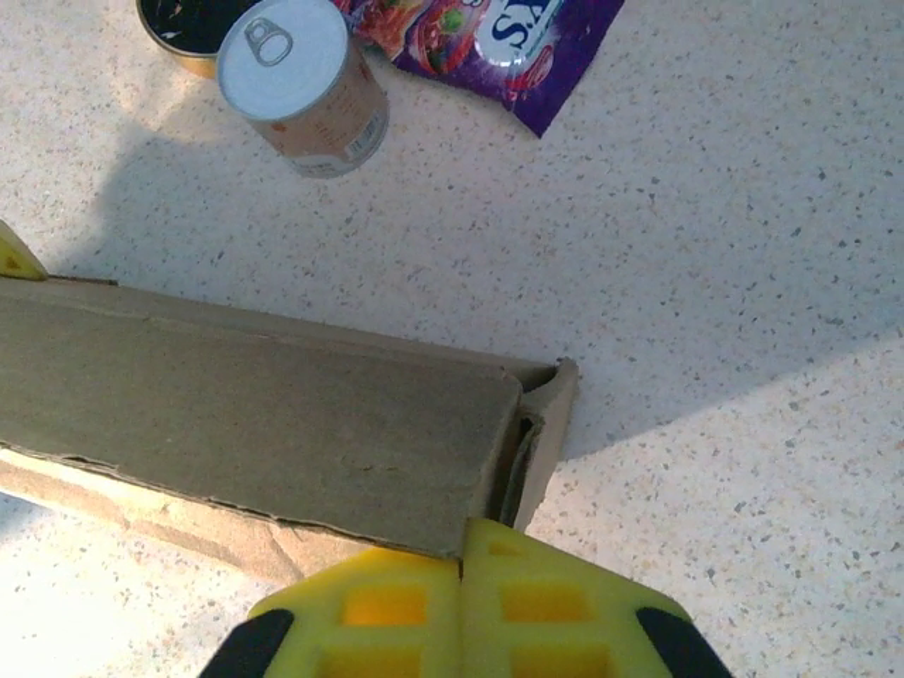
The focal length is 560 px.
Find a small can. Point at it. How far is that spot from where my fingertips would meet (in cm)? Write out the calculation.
Where the fingertips would meet: pixel (462, 550), depth: about 9.3 cm
Small can: pixel (293, 71), depth: about 28.1 cm
Forward = object depth - fingertip depth = 28.1 - 9.3 = 18.8 cm
Right of the fingertips: about -8.4 cm
Down from the fingertips: about -17.5 cm
Total distance = sqrt(forward^2 + right^2 + down^2) = sqrt(18.8^2 + (-8.4)^2 + (-17.5)^2) = 27.0 cm
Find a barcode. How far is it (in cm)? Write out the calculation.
Position in the image: (359, 147)
Edges: (351, 157), (381, 120)
Apparent size = sqrt((381 - 351)^2 + (157 - 120)^2) = 48 px
Actual size: about 2.8 cm
Distance = focal length * actual size / apparent size = 560 * 2.8 / 48 = 32.7 cm
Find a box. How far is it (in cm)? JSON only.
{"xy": [264, 444], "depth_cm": 9.4}
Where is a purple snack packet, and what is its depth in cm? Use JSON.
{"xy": [519, 52], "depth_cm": 29.1}
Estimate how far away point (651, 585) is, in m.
0.247
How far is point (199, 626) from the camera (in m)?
0.290
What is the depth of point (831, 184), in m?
0.267
